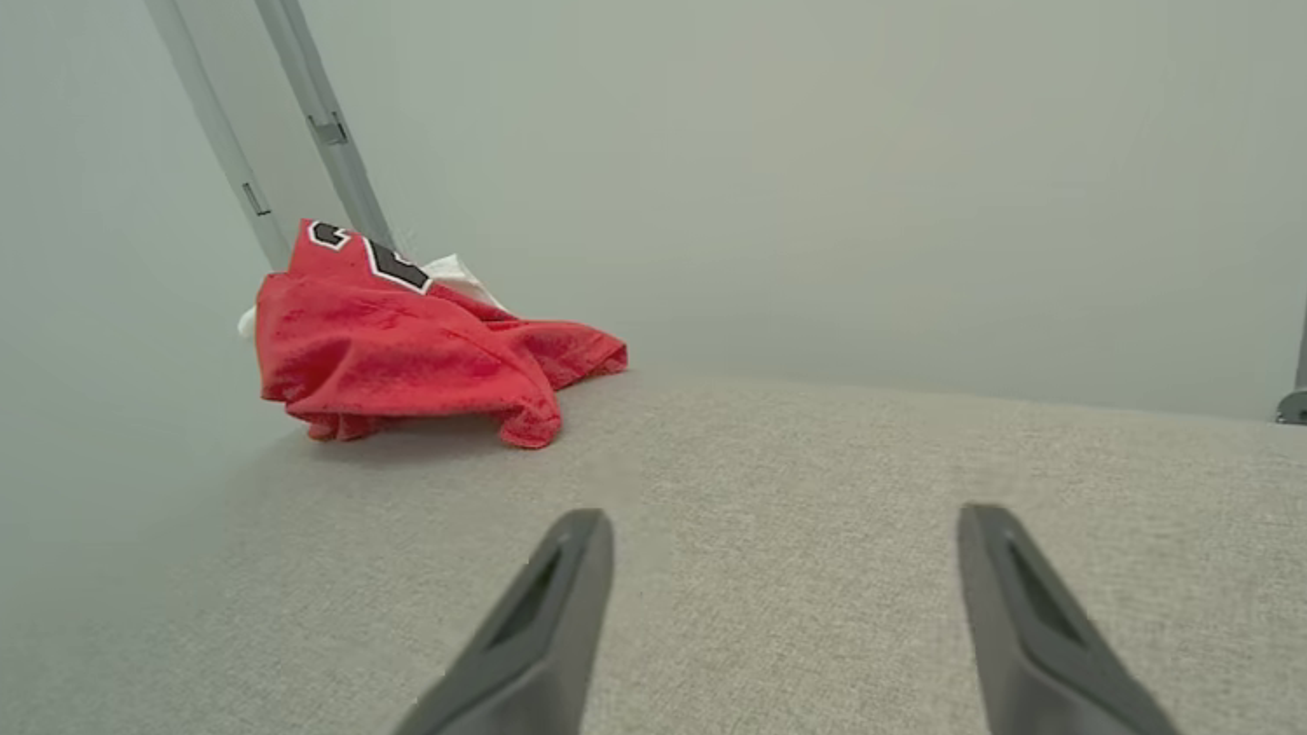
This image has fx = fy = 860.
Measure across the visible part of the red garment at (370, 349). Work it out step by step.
True size: about 18.8 cm
Edge pixels: (256, 303), (559, 425)
Size in the image = sqrt((559 - 256)^2 + (425 - 303)^2) = 327 px
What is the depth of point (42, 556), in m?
0.794
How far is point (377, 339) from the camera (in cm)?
44.9
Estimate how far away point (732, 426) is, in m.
0.451
